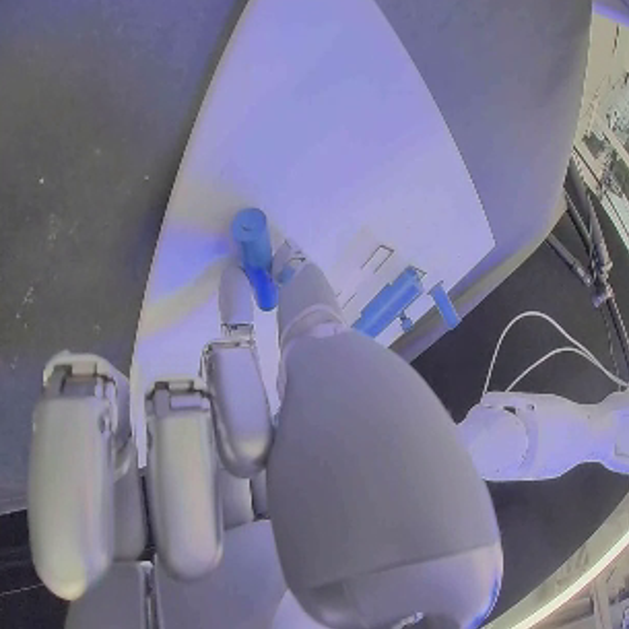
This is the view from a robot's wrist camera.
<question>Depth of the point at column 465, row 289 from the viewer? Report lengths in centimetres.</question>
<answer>45.3 centimetres</answer>
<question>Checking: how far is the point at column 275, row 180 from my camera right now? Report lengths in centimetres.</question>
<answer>10.6 centimetres</answer>
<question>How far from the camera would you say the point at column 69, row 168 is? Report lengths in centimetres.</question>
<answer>6.1 centimetres</answer>
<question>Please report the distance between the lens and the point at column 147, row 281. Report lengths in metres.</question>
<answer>0.111 metres</answer>
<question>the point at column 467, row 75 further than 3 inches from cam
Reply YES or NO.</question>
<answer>YES</answer>
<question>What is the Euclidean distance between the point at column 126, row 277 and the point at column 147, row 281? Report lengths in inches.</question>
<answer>0.4 inches</answer>
